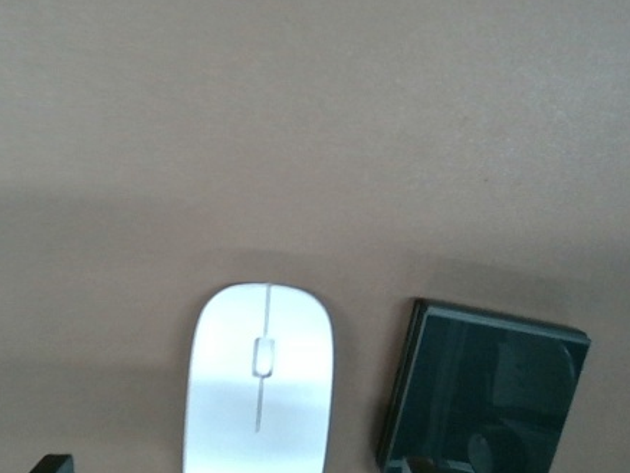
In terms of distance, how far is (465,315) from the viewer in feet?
0.737

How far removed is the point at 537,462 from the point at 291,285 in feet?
0.416

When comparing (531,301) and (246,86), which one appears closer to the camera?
(246,86)

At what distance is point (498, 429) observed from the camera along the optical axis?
0.230 meters

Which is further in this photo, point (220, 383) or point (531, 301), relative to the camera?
point (531, 301)

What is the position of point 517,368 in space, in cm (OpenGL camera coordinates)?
(8.1, -5.4, -22.8)

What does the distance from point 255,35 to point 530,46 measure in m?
0.108

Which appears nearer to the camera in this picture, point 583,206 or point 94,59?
point 94,59

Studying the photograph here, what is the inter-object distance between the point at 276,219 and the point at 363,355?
69 mm

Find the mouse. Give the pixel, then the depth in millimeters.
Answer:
(258,409), 212 millimeters

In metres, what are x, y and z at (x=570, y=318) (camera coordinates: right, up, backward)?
(0.109, -0.036, -0.245)

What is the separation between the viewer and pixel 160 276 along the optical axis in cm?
22.7

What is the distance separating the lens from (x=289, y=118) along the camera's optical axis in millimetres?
224

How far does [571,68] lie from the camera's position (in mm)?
233

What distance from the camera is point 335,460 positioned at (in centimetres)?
24.3

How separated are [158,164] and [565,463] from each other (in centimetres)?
22.2

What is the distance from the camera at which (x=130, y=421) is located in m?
0.233

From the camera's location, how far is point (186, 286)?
228 mm
